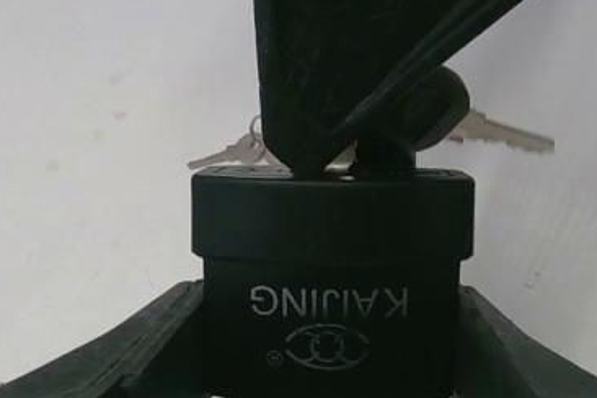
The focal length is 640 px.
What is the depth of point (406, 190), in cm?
12.3
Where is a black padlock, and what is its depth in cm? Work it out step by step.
Position in the image: (333, 266)
Endpoints: (204, 285), (457, 289)
Apparent size = sqrt((457 - 204)^2 + (289 - 285)^2) = 253 px
Actual size: about 5.1 cm
Distance = focal length * actual size / apparent size = 640 * 5.1 / 253 = 12.9 cm
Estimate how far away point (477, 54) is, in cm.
32.9
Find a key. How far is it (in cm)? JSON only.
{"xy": [529, 139], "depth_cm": 29.7}
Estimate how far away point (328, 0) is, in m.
0.106
